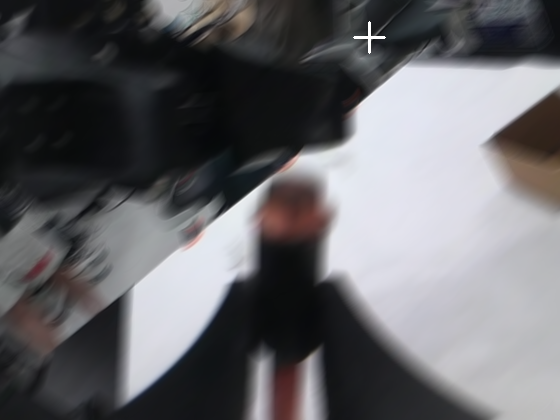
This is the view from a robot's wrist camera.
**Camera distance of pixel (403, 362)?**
In this image, the depth of pixel (403, 362) is roughly 3.1 inches.

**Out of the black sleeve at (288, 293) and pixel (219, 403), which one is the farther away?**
From the camera's viewpoint, the farther of the black sleeve at (288, 293) and pixel (219, 403) is the black sleeve at (288, 293).

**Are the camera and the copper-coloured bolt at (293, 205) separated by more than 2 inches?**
Yes

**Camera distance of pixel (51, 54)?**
Seen from the camera, pixel (51, 54) lies at a depth of 4.8 inches.

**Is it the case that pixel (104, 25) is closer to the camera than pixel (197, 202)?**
Yes

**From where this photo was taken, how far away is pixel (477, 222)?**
The range from the camera to pixel (477, 222) is 14.6 inches.

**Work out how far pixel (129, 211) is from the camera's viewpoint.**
From the viewpoint of this photo, pixel (129, 211) is 147.6 inches away.

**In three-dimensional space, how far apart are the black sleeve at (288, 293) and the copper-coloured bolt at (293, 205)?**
In the real scene, the black sleeve at (288, 293) and the copper-coloured bolt at (293, 205) are separated by 0.8 inches, point to point.

